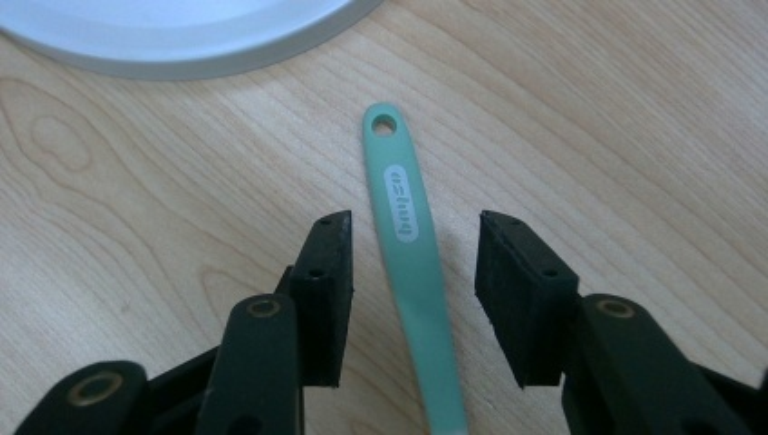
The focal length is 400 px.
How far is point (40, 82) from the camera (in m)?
0.13
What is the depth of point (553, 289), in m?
0.07
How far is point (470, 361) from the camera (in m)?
0.12
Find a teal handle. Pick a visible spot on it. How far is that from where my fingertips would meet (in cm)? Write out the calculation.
Where the fingertips would meet: pixel (414, 240), depth ~ 11.2 cm
Teal handle: pixel (410, 245), depth ~ 12.3 cm
Forward = object depth - fingertip depth = 12.3 - 11.2 = 1.1 cm
Right of the fingertips ~ 0.0 cm
Down from the fingertips ~ 0.2 cm
Distance = sqrt(forward**2 + right**2 + down**2) = sqrt(1.1**2 + 0.0**2 + 0.2**2) = 1.1 cm
